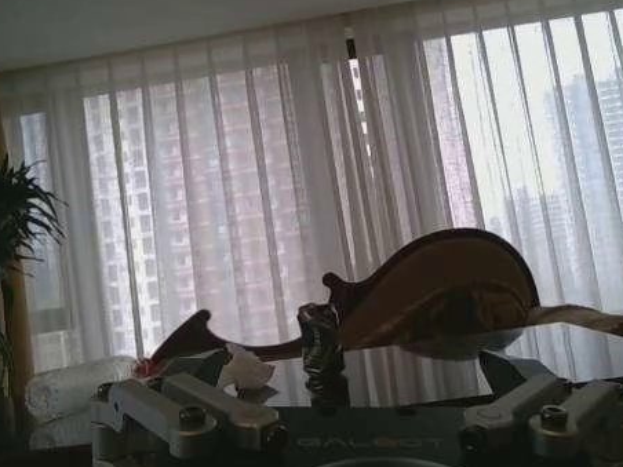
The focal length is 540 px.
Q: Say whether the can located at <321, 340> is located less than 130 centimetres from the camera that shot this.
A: Yes.
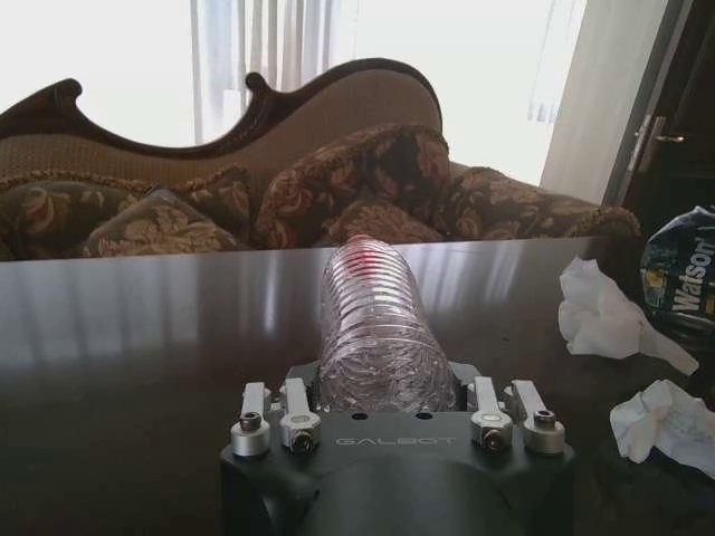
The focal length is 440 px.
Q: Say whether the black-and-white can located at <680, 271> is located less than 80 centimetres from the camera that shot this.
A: Yes.
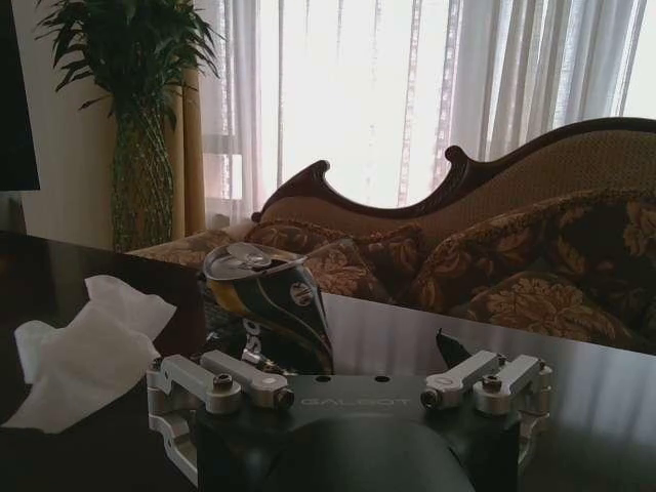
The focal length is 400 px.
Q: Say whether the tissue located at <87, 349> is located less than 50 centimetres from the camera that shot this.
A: Yes.
